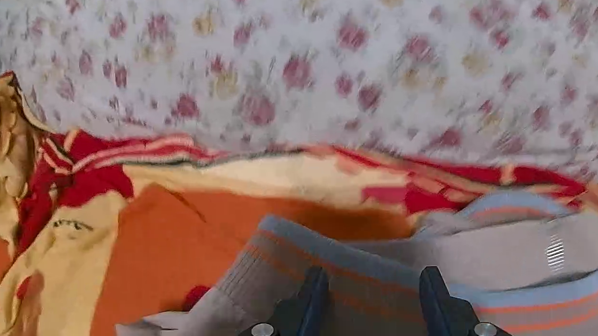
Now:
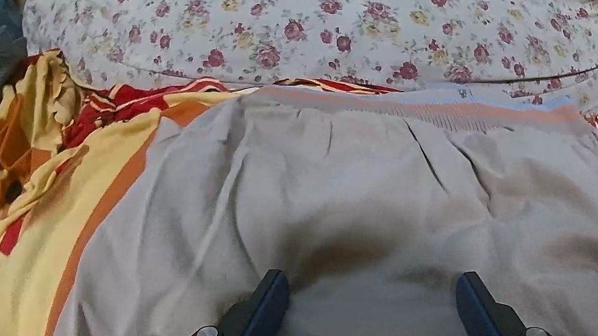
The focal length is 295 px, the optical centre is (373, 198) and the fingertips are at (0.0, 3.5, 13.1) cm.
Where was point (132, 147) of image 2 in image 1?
[94, 273]
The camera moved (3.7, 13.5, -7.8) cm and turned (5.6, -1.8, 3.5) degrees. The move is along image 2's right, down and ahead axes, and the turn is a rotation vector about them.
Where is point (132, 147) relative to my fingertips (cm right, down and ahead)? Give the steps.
Match in image 1: (94, 273)
Lens distortion: too large to triangulate
Depth ~ 21.0 cm
Right of the camera ~ -23.2 cm
Down from the camera ~ -5.0 cm
Offset = (right, down, depth) - fingertips = (-23.2, -5.0, 21.0) - (0.0, 3.5, 13.1) = (-23.2, -8.5, 7.9) cm
Between the fingers? no
